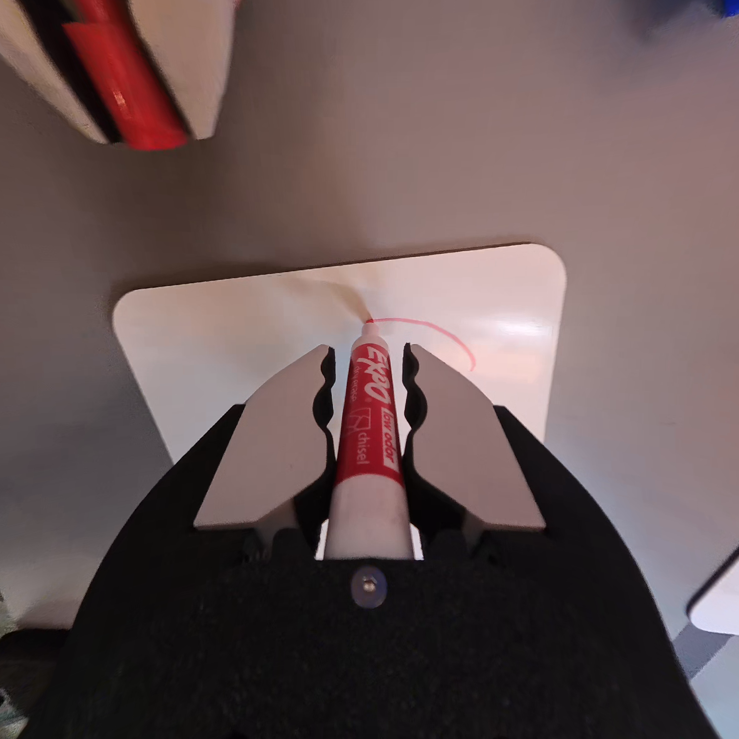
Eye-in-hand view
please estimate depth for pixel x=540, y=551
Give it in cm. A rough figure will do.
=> 6 centimeters
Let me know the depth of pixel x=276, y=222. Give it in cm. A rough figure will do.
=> 14 centimeters
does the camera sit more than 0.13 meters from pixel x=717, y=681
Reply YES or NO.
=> YES
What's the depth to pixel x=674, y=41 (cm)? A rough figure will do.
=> 12 centimeters
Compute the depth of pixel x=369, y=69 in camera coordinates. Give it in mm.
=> 122 millimeters
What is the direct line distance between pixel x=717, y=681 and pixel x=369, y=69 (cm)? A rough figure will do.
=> 56 centimeters
